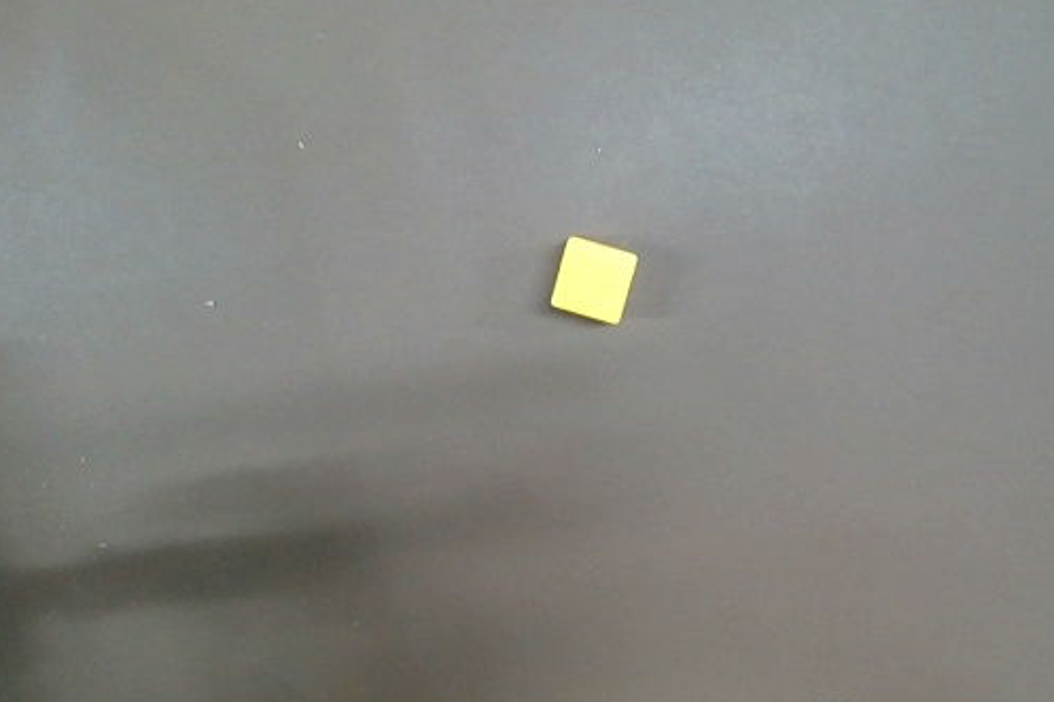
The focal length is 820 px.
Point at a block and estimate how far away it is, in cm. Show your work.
Pixel: (592, 281)
Edges: (583, 320), (604, 242)
Apparent span = √((604 - 583)² + (320 - 242)²) = 81 px
Actual span ≈ 5.7 cm
Distance = focal length · actual span / apparent span = 820 · 5.7 / 81 = 57.7 cm
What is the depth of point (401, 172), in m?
0.599
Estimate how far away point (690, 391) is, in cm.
64.1
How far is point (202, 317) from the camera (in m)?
0.619
